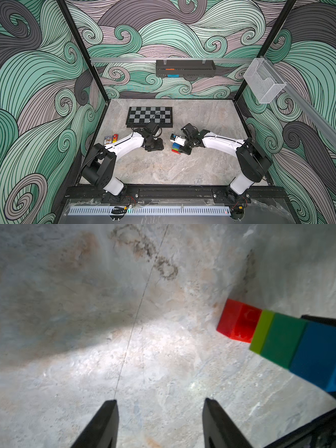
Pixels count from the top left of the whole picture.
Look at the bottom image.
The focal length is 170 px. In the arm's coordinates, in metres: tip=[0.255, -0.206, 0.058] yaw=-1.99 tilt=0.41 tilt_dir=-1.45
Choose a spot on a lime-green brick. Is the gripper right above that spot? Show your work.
Lime-green brick: at (262, 332)
Spot straight below the gripper: (137, 358)
Gap right in the picture ≈ 0.088 m
Gap up in the picture ≈ 0.025 m
Picture right, in the arm's axes = (cos(yaw), sin(yaw)) = (cos(-1.99), sin(-1.99)) = (-0.407, -0.913)
Picture up, in the arm's axes = (-sin(yaw), cos(yaw)) = (0.913, -0.407)
Move = gap right × picture right + gap up × picture up = 0.088 × (-0.407, -0.913) + 0.025 × (0.913, -0.407) = (-0.013, -0.091) m
Goal = tip + move = (0.255, -0.206) + (-0.013, -0.091) = (0.242, -0.297) m
Length of the move = √((-0.013)² + (-0.091)²) = 0.092 m
Lined up (within 0.02 m)? 0.092 ≥ 0.02, so no
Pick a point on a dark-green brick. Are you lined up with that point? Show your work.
Dark-green brick: at (283, 340)
Spot straight below the gripper: (137, 358)
Gap right in the picture ≈ 0.091 m
Gap up in the picture ≈ 0.025 m
Picture right, in the arm's axes = (cos(yaw), sin(yaw)) = (cos(-1.99), sin(-1.99)) = (-0.407, -0.913)
Picture up, in the arm's axes = (-sin(yaw), cos(yaw)) = (0.913, -0.407)
Move = gap right × picture right + gap up × picture up = 0.091 × (-0.407, -0.913) + 0.025 × (0.913, -0.407) = (-0.014, -0.093) m
Goal = tip + move = (0.255, -0.206) + (-0.014, -0.093) = (0.241, -0.299) m
Length of the move = √((-0.014)² + (-0.093)²) = 0.094 m
Lined up (within 0.02 m)? 0.094 ≥ 0.02, so no
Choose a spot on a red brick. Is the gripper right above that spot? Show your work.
Red brick: at (236, 321)
Spot straight below the gripper: (137, 358)
Gap right in the picture ≈ 0.087 m
Gap up in the picture ≈ 0.027 m
Picture right, in the arm's axes = (cos(yaw), sin(yaw)) = (cos(-1.99), sin(-1.99)) = (-0.407, -0.913)
Picture up, in the arm's axes = (-sin(yaw), cos(yaw)) = (0.913, -0.407)
Move = gap right × picture right + gap up × picture up = 0.087 × (-0.407, -0.913) + 0.027 × (0.913, -0.407) = (-0.011, -0.090) m
Goal = tip + move = (0.255, -0.206) + (-0.011, -0.090) = (0.244, -0.296) m
Length of the move = √((-0.011)² + (-0.090)²) = 0.091 m
Lined up (within 0.02 m)? 0.091 ≥ 0.02, so no
